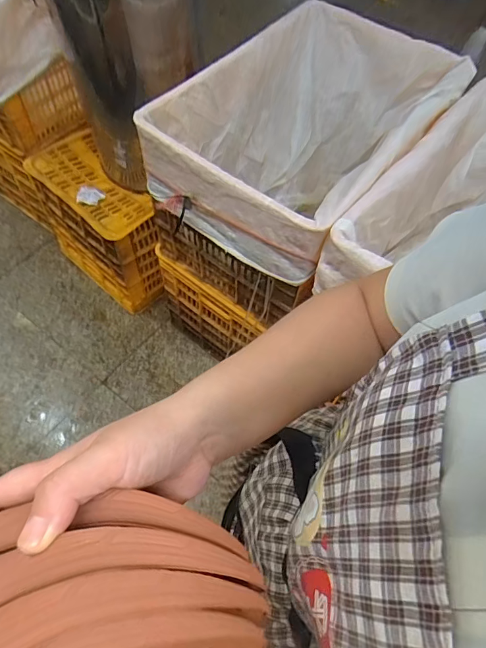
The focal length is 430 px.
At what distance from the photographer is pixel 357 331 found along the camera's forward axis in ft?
1.078

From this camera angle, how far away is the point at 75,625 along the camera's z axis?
0.530 ft

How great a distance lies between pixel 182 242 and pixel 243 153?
35.2 cm

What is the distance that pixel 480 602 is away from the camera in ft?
0.489

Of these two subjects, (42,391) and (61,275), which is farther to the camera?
(61,275)

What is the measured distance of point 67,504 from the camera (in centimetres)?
18.8

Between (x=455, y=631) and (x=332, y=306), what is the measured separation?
0.233 metres

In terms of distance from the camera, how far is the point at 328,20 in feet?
3.806

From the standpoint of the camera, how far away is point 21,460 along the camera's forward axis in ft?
4.300

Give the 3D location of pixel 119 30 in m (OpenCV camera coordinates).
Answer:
(-0.301, -0.712, 1.074)

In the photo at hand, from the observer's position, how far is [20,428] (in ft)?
4.477

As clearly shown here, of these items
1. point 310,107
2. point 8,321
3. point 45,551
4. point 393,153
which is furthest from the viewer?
point 8,321

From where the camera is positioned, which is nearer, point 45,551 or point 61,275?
point 45,551

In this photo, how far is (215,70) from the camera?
3.259ft

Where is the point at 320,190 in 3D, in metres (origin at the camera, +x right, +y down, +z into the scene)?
(0.233, -0.399, 1.313)

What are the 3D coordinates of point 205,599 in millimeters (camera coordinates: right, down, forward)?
(-17, 123, 183)

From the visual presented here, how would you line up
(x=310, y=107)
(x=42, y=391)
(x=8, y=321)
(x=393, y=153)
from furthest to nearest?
(x=8, y=321)
(x=42, y=391)
(x=310, y=107)
(x=393, y=153)

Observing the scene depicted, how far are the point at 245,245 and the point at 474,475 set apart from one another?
77.5 cm

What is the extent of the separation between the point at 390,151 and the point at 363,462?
31.54 inches

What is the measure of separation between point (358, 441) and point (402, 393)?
0.035m

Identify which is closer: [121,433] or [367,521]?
[367,521]

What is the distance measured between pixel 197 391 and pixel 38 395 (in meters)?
1.349

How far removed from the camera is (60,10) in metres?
1.058
